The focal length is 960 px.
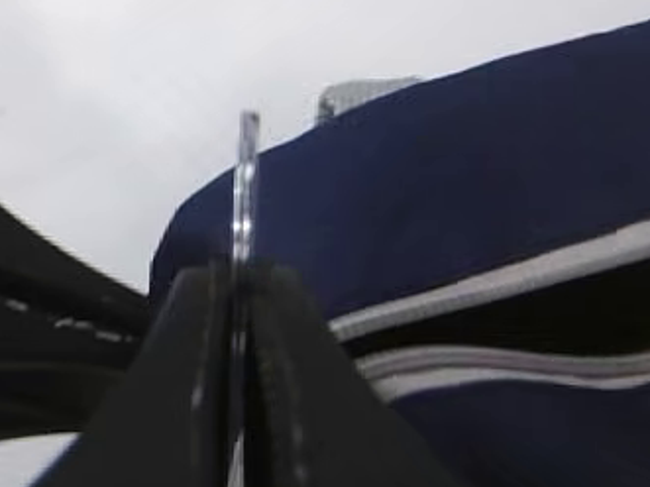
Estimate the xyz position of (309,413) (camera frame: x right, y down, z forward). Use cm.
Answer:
(-0.1, 1.4, 8.6)

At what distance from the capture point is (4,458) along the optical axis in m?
0.41

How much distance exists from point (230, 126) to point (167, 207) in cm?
6.6

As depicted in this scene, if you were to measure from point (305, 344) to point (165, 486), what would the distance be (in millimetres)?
26

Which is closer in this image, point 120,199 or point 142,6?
point 120,199

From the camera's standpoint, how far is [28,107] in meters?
0.57

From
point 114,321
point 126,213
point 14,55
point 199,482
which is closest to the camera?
point 199,482

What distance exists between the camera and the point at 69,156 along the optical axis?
20.99 inches

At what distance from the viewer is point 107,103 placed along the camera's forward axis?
56.2 centimetres

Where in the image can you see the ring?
[246, 169]

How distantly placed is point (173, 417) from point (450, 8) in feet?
1.76

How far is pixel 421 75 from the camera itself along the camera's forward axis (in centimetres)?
54.9

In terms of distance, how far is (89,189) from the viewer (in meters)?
0.51

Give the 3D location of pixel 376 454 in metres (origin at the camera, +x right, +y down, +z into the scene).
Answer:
(0.004, 0.017, 0.080)

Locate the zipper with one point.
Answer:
(611,368)

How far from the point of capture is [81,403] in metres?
0.21

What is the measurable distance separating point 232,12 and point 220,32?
22 mm

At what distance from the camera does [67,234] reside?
491 mm

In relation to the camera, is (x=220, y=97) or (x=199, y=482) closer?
(x=199, y=482)
